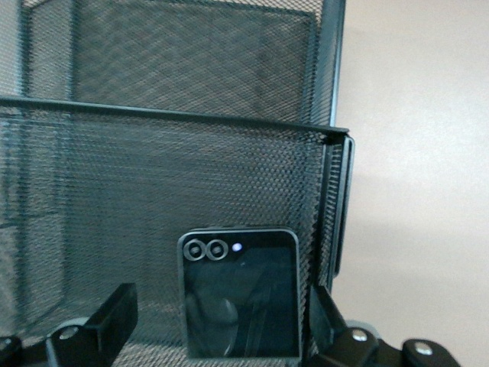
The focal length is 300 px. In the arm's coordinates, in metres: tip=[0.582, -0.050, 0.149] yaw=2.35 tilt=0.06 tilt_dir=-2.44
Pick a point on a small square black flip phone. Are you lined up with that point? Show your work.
Small square black flip phone: at (238, 298)
Spot straight below the gripper: (228, 283)
Error right in the image ≈ 0.005 m
Error up in the image ≈ -0.009 m
Image right, in the arm's axes = (cos(yaw), sin(yaw)) = (cos(2.35), sin(2.35)) = (-0.703, 0.711)
Image up, in the arm's axes = (-sin(yaw), cos(yaw)) = (-0.711, -0.703)
Move = error right · image right + error up · image up = 0.005 · (-0.703, 0.711) + (-0.009) · (-0.711, -0.703) = (0.003, 0.010) m
New position = tip + move = (0.582, -0.050) + (0.003, 0.010) = (0.585, -0.040) m
Distance to move = √(0.003² + 0.010²) = 0.010 m
Lined up (within 0.02 m)? 0.010 < 0.02, so yes
